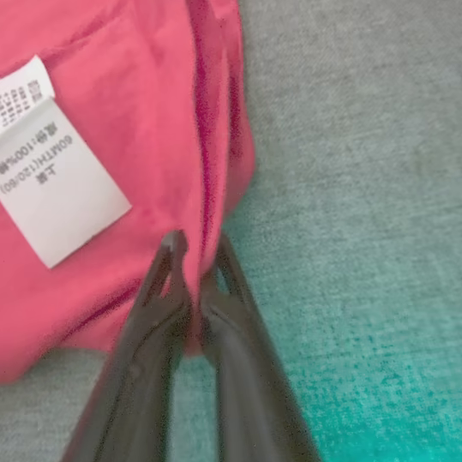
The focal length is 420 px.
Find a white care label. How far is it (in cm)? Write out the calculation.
Position in the image: (57, 190)
Edges: (7, 124), (90, 238)
Span in pixels = sqrt((90 - 7)^2 + (238 - 124)^2) = 141 px
True span ≈ 3.4 cm
Distance from the camera = focal length * true span / span in pixels = 420 * 3.4 / 141 = 10.1 cm
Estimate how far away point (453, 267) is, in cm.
8.9
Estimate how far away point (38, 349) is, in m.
0.098
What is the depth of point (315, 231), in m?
0.099
